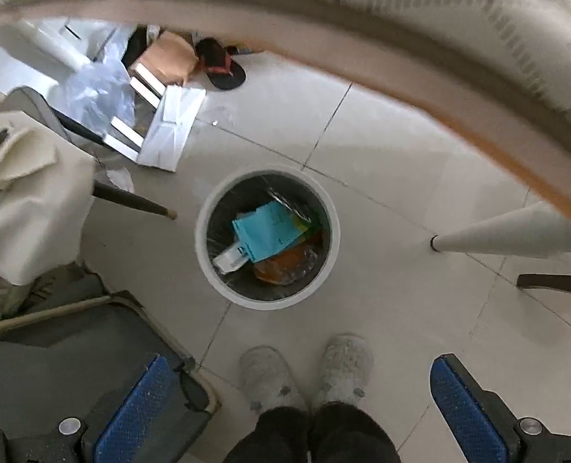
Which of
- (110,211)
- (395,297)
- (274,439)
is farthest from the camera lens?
(110,211)

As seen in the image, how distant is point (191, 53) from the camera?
845mm

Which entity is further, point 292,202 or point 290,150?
point 290,150

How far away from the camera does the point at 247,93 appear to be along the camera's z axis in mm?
864

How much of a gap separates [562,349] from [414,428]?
0.519m

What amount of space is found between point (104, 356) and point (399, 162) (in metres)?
0.831

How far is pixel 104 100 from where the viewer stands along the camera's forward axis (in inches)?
29.56

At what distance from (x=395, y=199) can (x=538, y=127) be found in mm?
681

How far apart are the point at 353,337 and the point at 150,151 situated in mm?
730

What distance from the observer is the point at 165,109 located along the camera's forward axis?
856 millimetres

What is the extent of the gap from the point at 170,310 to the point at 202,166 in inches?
15.42

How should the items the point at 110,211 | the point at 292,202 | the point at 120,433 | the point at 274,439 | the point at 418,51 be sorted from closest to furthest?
the point at 120,433 → the point at 418,51 → the point at 274,439 → the point at 292,202 → the point at 110,211

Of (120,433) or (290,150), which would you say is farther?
(290,150)

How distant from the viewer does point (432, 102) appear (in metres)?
0.147

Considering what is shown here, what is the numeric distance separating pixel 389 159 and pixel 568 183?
69.3 cm

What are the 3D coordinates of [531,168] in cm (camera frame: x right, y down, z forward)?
(13.2, -3.8, 13.9)

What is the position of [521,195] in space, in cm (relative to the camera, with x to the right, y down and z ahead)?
(64.8, -11.7, 73.4)

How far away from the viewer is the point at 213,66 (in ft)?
2.819

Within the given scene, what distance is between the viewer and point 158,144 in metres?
0.849

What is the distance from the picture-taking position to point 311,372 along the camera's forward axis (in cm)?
75.2

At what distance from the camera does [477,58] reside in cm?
11.1

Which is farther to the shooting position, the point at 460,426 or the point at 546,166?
the point at 546,166

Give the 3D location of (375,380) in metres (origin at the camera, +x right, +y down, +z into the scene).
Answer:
(0.222, 0.365, 0.730)
